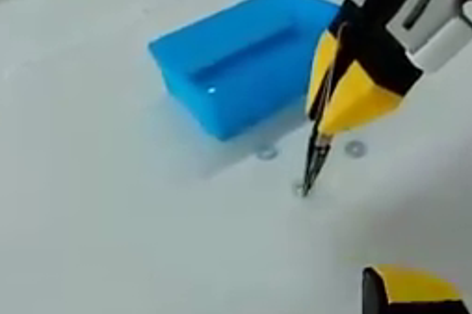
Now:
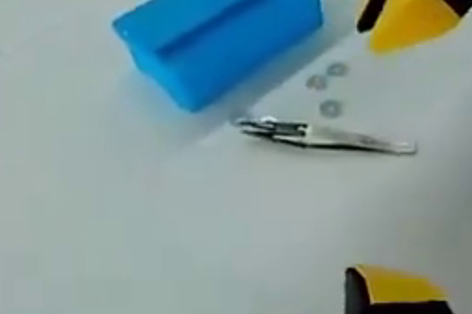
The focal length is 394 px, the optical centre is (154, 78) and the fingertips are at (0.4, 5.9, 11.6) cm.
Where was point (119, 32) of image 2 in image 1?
[153, 55]
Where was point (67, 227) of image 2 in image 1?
[86, 242]
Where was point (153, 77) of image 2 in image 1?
[183, 102]
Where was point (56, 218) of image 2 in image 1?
[75, 232]
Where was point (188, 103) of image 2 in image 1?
[217, 131]
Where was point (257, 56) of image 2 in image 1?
[287, 91]
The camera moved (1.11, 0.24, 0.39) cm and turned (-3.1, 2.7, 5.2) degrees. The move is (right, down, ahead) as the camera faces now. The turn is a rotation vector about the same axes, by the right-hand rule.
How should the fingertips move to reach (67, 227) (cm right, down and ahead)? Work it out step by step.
Match in image 1: (86, 242)
Lens distortion: too large to triangulate
Estimated depth ≈ 26.7 cm
Right of the camera ≈ -6.3 cm
Down from the camera ≈ 10.9 cm
Offset = (right, down, depth) - fingertips = (-6.3, 10.9, 26.7) - (0.4, 5.9, 11.6) = (-6.7, 5.0, 15.1) cm
Between the fingers? no
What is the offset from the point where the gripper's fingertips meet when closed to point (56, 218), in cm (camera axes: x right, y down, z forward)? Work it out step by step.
Match in image 1: (75, 232)
Lens distortion: too large to triangulate
Estimated depth ≈ 27.7 cm
Right of the camera ≈ -7.4 cm
Down from the camera ≈ 10.6 cm
Offset = (right, down, depth) - fingertips = (-7.4, 10.6, 27.7) - (0.4, 5.9, 11.6) = (-7.8, 4.7, 16.1) cm
Between the fingers? no
